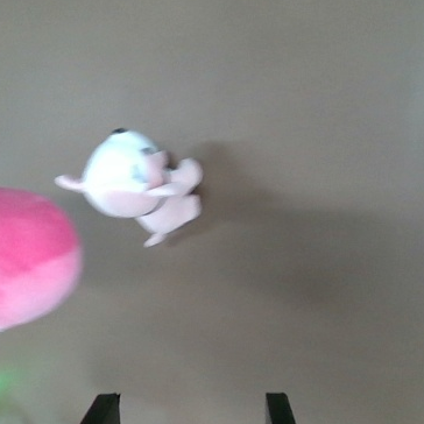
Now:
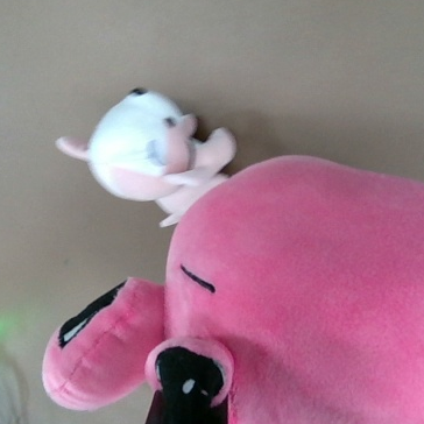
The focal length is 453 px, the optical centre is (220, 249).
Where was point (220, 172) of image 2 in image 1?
[192, 193]
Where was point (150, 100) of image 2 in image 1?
[130, 137]
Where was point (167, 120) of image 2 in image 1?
[145, 150]
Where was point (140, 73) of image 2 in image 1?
[119, 124]
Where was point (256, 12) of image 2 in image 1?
[205, 66]
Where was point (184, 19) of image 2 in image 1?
[149, 78]
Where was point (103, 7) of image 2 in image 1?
[82, 78]
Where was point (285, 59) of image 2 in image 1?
[232, 98]
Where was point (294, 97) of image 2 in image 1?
[242, 125]
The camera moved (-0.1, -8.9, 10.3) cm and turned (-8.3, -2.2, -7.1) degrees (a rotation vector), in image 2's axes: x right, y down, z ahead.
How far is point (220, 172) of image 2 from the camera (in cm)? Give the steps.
Match in image 1: (192, 193)
Lens distortion: small
Without the rotation = (192, 193) rotated by (8.3, 2.2, 7.1) degrees = (220, 123)
Disparity in y = 123 - 172 = -49 px
Pixels from centre = 123 - 249 = -126 px
Depth = (focal length × move down - pixels from centre × move ahead) / disparity = (453 × (-8.9) - (-126) × 10.3) / (-49) = (-4031.7 - (-1297.8)) / (-49) = -2733.9 / (-49) = 55.8 cm
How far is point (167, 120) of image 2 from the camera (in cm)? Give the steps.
Match in image 1: (145, 150)
Lens distortion: small
Without the rotation = (145, 150) rotated by (8.3, 2.2, 7.1) degrees = (177, 71)
Disparity in y = 71 - 120 = -49 px
Pixels from centre = 71 - 249 = -178 px
Depth = (focal length × move down - pixels from centre × move ahead) / disparity = (453 × (-8.9) - (-178) × 10.3) / (-49) = (-4031.7 - (-1833.4)) / (-49) = -2198.3 / (-49) = 44.9 cm
